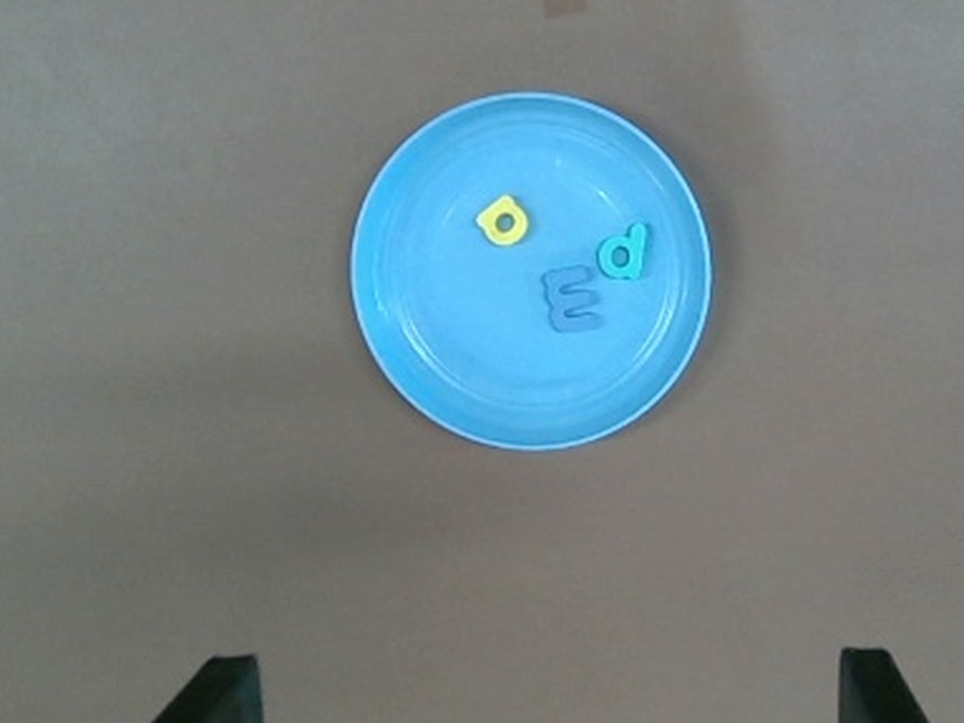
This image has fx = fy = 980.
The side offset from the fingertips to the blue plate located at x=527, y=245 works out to 4.1 cm to the left.
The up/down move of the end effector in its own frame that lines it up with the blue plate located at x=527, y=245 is 5.9 cm up.
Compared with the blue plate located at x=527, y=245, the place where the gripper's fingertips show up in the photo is lower.
